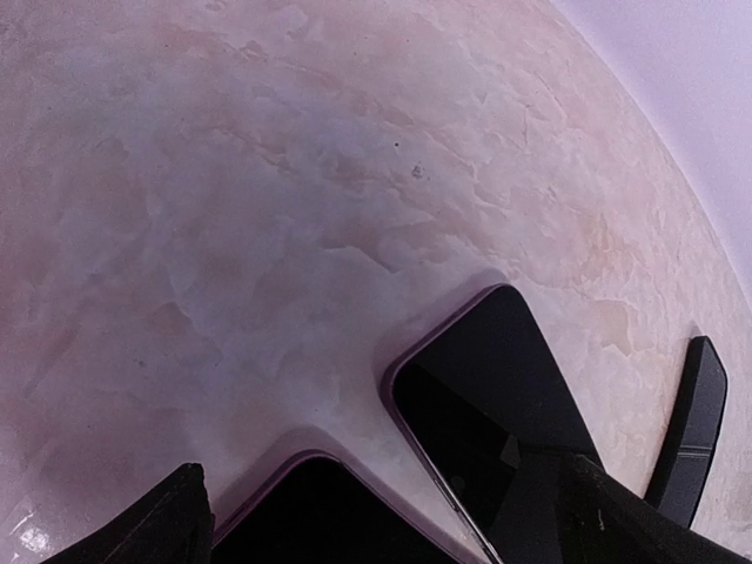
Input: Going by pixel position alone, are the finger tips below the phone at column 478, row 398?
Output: yes
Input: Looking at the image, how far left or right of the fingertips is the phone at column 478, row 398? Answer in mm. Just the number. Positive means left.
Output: -35
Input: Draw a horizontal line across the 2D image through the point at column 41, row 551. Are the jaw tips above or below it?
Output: above
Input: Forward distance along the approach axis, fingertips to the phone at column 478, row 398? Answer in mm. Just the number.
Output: 46
